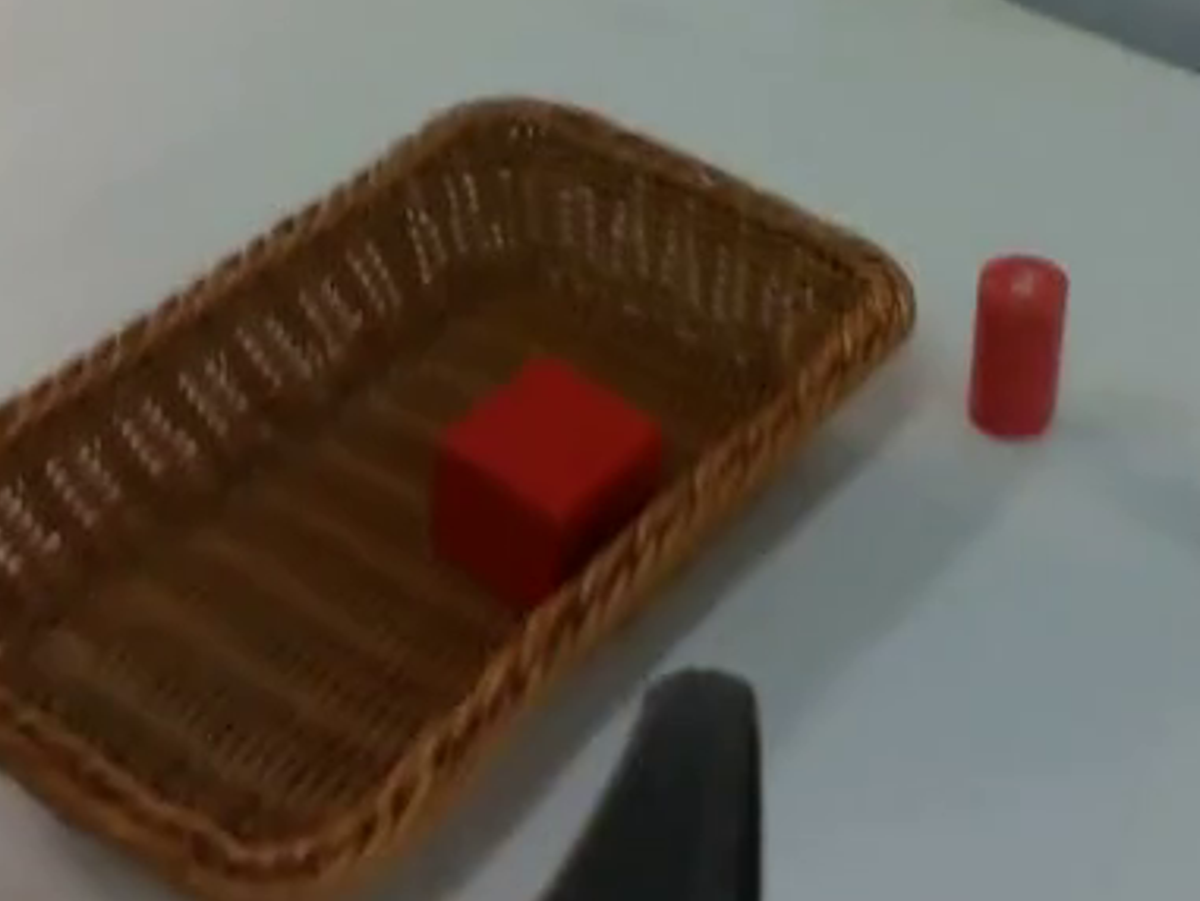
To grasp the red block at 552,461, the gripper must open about 7 cm.
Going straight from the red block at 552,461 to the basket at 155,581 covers 13 cm.
